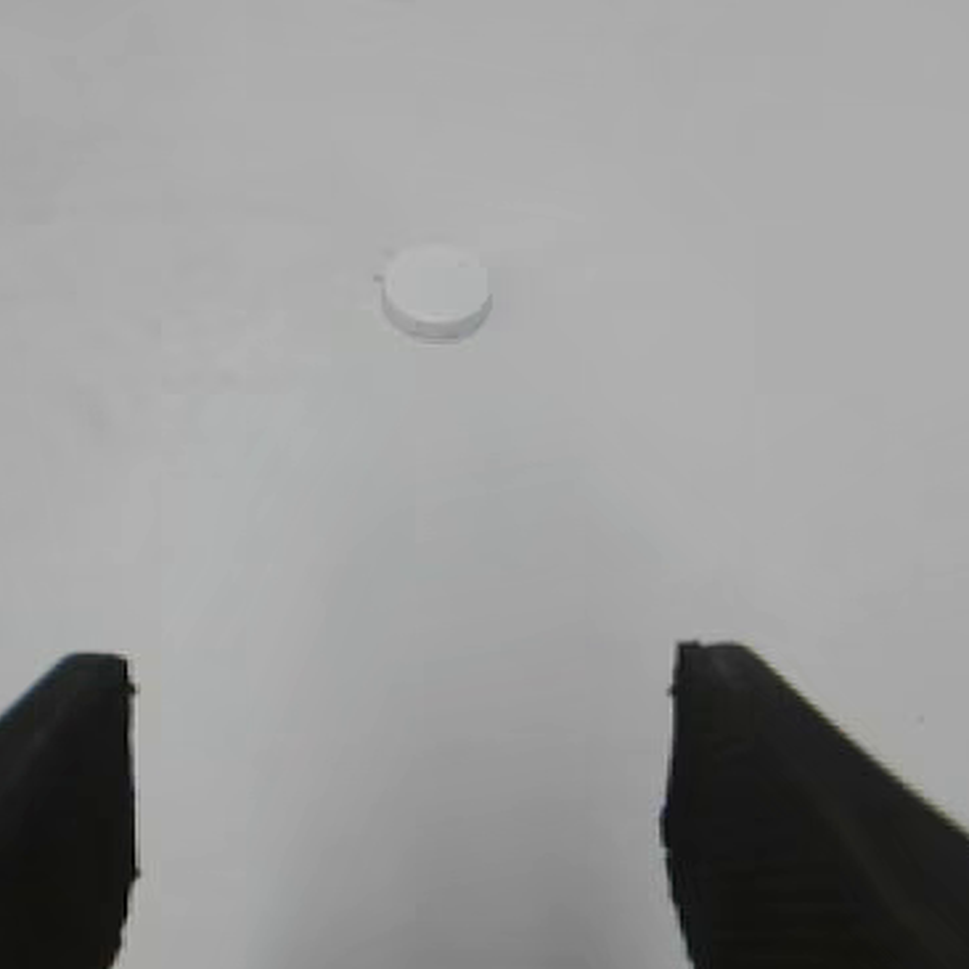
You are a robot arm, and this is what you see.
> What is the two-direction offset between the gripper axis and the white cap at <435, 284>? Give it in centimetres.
Right by 1.6 centimetres, down by 6.0 centimetres
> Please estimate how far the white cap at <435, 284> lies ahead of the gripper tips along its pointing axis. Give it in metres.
Roughly 0.359 metres
